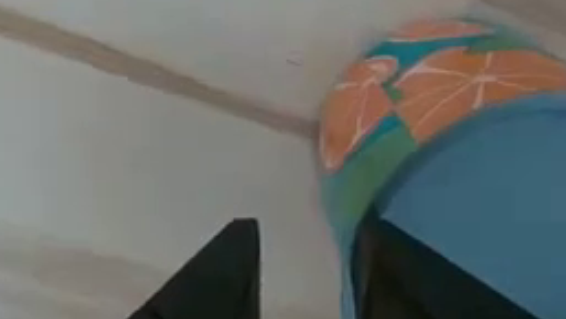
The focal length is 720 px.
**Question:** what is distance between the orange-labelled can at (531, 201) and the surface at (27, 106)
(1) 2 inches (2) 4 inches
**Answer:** 2

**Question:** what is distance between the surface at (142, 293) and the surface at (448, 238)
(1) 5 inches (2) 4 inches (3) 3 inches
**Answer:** 2

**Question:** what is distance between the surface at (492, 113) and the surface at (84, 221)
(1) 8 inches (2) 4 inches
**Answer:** 2

